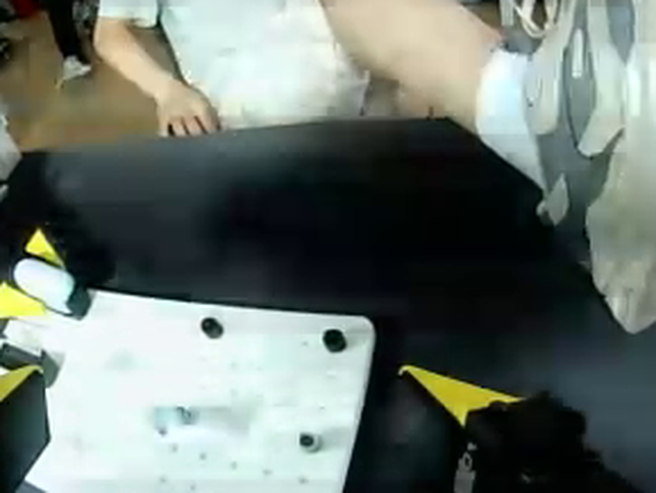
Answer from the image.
For the spot at (39,71) and the spot at (171,326), which is farther from the camera?
Answer: The spot at (39,71).
At what distance from the camera does the spot at (53,187) appear? A rough figure will do.
Answer: 18 in.
What distance is the spot at (253,323) from the camera at? A rough figure will do.
Answer: 12 in.
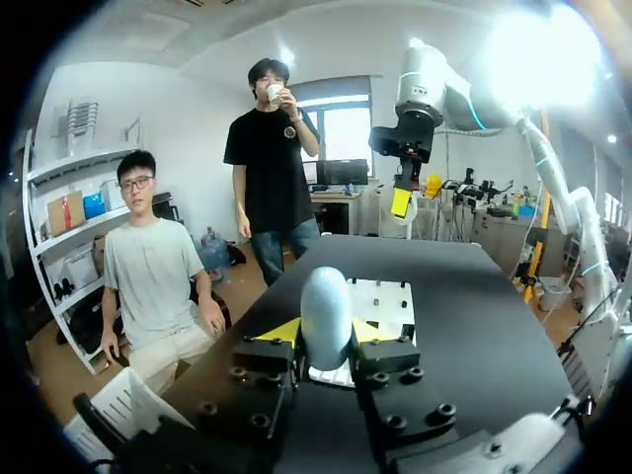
For the spot at (207,210) and the case @ (328,313), which is farther from the camera?
Answer: The spot at (207,210).
At what distance from the camera does the spot at (415,262) appear? A rough figure will do.
Answer: 24 in.
What distance is the spot at (464,94) from the camera at? A rough figure will do.
Answer: 10 in.
